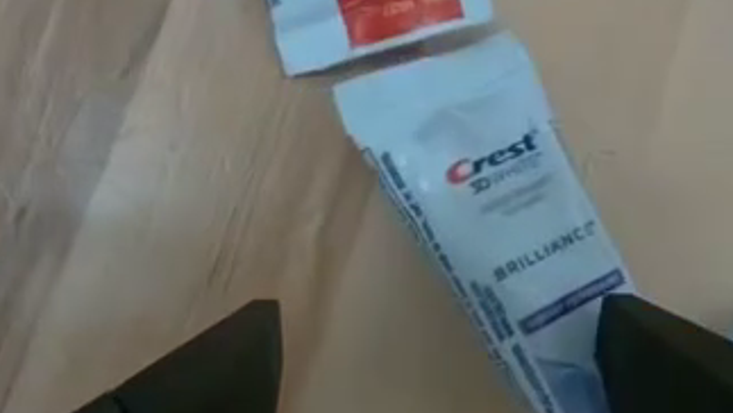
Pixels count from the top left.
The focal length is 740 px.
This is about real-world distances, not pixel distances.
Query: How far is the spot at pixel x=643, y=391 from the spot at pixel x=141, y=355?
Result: 8.0 cm.
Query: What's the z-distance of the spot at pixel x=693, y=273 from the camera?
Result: 13.6 cm.
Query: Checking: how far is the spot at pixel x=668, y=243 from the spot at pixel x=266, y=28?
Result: 8.4 cm.
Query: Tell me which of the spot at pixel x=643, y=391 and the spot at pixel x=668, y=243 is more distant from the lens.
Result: The spot at pixel x=668, y=243.
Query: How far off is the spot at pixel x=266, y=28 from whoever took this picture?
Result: 13.3 cm.
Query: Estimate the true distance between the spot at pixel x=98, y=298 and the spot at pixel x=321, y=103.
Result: 5.1 cm.
